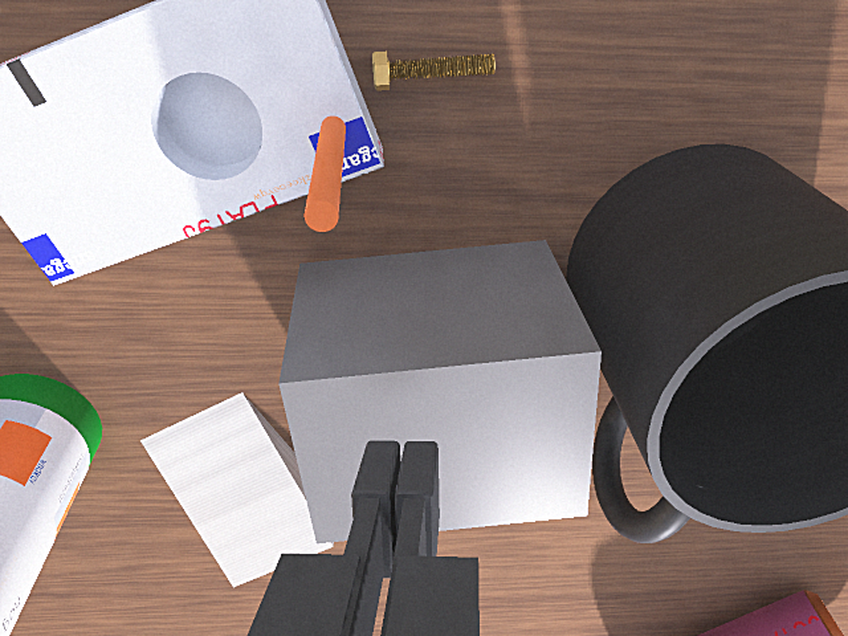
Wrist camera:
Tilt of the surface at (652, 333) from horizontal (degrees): 90
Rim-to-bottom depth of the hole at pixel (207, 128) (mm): 12
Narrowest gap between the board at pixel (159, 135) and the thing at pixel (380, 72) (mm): 5
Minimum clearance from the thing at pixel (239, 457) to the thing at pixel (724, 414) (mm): 107
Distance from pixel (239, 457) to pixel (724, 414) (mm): 181
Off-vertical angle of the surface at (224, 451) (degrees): 70
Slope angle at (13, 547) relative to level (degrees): 90
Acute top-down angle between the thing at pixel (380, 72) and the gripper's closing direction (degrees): 0
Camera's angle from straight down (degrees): 33
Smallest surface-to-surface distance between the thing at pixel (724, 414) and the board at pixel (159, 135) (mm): 73
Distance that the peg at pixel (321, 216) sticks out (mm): 60
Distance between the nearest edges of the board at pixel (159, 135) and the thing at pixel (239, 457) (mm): 71
